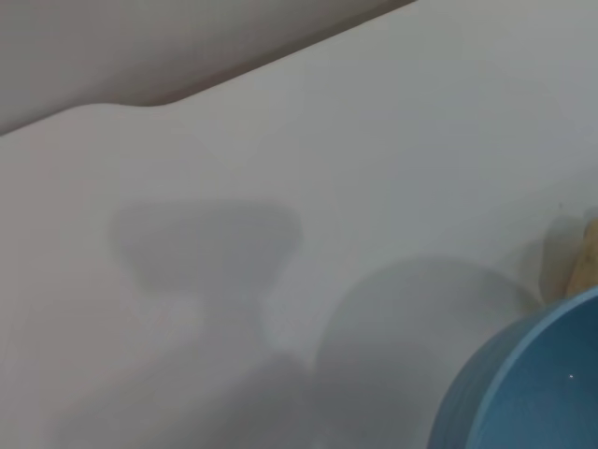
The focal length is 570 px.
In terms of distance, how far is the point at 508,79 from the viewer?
0.397m

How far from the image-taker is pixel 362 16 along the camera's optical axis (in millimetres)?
454

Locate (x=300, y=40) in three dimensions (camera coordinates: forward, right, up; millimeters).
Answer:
(441, 6, 144)

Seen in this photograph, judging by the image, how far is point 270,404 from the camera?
0.994 feet

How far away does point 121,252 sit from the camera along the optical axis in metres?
0.331

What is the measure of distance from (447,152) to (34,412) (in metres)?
0.284

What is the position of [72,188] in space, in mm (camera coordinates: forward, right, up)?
(346, -133, 23)

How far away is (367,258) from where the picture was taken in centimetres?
33.8

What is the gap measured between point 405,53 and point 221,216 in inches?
6.95

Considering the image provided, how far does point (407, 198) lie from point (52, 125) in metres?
0.228

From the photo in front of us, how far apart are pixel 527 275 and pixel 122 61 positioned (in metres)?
0.280

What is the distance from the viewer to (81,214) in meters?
0.339

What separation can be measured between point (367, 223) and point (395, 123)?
7.6cm

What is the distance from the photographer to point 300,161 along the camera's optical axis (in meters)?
0.362

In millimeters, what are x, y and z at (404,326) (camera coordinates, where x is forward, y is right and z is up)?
(324, 63, -57)

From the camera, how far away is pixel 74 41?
1.070 ft

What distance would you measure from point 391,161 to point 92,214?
0.187 m

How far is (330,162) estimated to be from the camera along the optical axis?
363 millimetres
